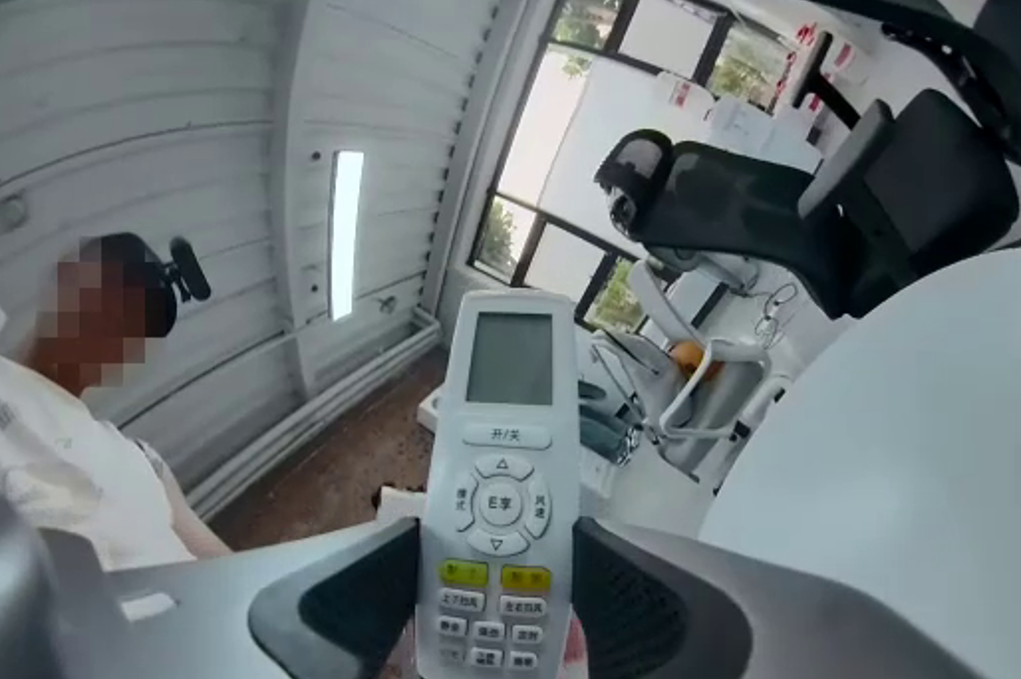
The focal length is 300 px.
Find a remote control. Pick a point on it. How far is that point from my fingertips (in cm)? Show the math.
Where the fingertips would meet: at (479, 518), depth: about 10.7 cm
Remote control: at (495, 539), depth: about 8.7 cm
Ahead = object depth - fingertip depth = 8.7 - 10.7 = -2.0 cm
Right of the fingertips: about 0.6 cm
Down from the fingertips: about -0.3 cm
Distance = sqrt(ahead^2 + right^2 + down^2) = sqrt((-2.0)^2 + 0.6^2 + (-0.3)^2) = 2.1 cm
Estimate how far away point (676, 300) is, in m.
2.64
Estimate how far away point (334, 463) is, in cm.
260.0
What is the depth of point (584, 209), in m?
2.94
